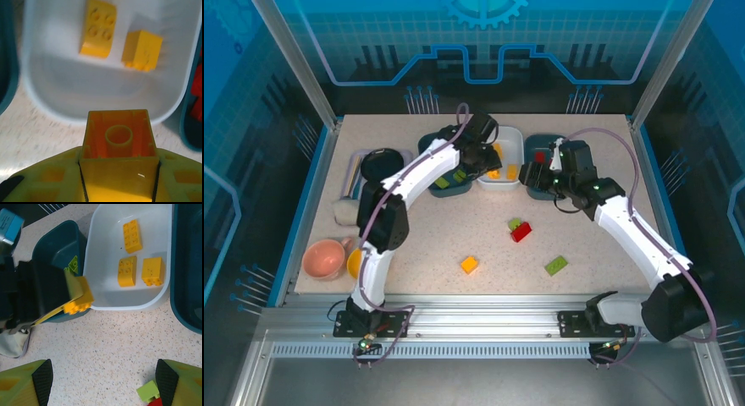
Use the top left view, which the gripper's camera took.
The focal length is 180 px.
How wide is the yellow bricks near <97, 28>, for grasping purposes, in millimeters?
I'd say 33mm.

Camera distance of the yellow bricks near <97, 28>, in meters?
Close to 0.185m.

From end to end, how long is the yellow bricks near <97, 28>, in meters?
I'd put the yellow bricks near <97, 28> at 0.059m.

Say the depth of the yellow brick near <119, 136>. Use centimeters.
9.3cm.

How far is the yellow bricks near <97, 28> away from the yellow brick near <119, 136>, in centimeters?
It comes to 13.2cm.

